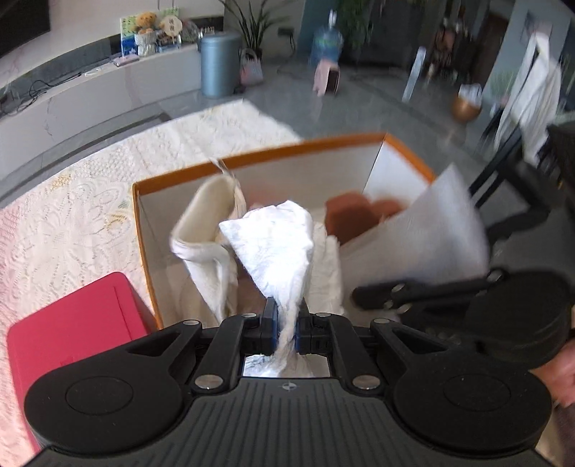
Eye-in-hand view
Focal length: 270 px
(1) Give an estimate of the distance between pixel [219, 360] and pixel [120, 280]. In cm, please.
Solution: Roughly 10 cm.
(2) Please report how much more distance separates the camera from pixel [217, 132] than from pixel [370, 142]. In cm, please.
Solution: Roughly 14 cm.
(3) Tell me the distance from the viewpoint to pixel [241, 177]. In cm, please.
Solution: Roughly 25 cm.
